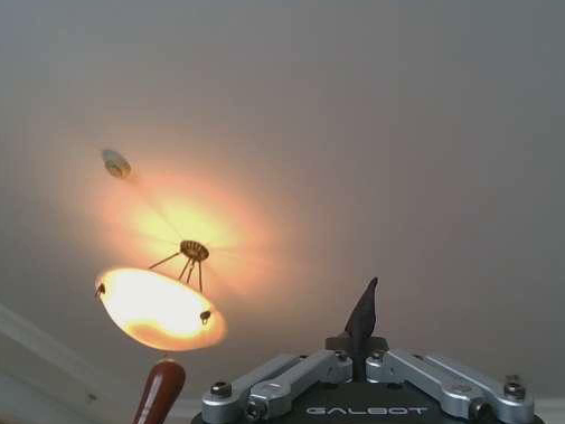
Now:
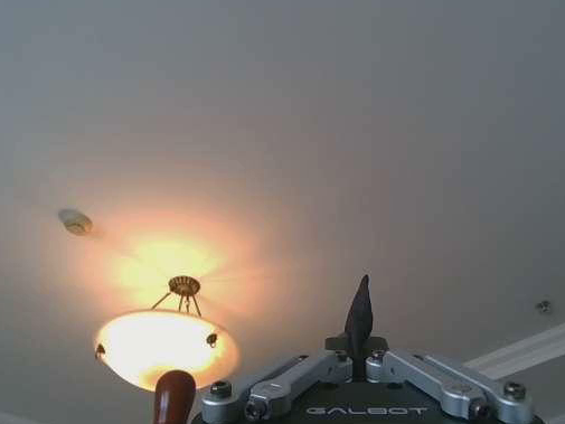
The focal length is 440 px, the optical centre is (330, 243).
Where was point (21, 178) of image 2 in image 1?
[80, 110]
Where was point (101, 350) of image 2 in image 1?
[102, 290]
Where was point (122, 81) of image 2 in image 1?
[205, 62]
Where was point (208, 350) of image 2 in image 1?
[199, 324]
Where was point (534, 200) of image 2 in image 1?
[541, 290]
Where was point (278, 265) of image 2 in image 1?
[286, 263]
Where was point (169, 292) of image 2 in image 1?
[179, 252]
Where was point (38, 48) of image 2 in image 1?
[138, 8]
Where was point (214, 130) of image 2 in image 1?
[273, 132]
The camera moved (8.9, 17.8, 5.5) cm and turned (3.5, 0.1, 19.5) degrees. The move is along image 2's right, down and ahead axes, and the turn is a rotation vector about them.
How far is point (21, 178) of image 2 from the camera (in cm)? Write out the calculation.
Same point in image 1: (80, 110)
Lens distortion: small
Without the rotation = (80, 110) rotated by (-3.5, -0.1, -19.5) degrees = (56, 228)
Shift in y = 228 - 178 = 50 px
Pixels from centre = 228 - 243 = -15 px
Depth = (focal length * move down - pixels from centre * move ahead) / shift = (440 * 17.8 - (-15) * 5.5) / 50 = (7832 - (-82.5)) / 50 = 7914.5 / 50 = 158.3 cm
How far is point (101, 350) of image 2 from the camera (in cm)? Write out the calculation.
Same point in image 1: (102, 290)
Lens distortion: small
Without the rotation = (102, 290) rotated by (-3.5, -0.1, -19.5) degrees = (132, 392)
Shift in y = 392 - 350 = 42 px
Pixels from centre = 392 - 243 = 149 px
Depth = (focal length * move down - pixels from centre * move ahead) / shift = (440 * 17.8 - 149 * 5.5) / 42 = (7832 - 819.5) / 42 = 7012.5 / 42 = 167.0 cm
